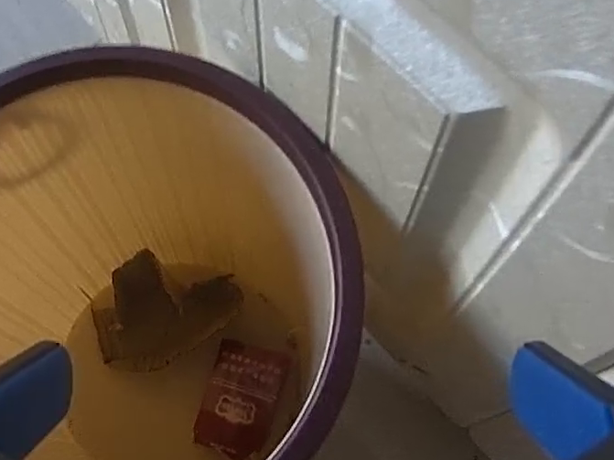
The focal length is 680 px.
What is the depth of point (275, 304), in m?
0.501
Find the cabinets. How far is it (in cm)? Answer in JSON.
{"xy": [467, 22], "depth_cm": 17.5}
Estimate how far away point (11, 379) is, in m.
0.103
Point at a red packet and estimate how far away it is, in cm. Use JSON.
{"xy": [242, 399], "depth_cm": 47.8}
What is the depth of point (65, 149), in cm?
38.4
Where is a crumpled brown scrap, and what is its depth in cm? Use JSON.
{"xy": [165, 305], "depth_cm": 48.2}
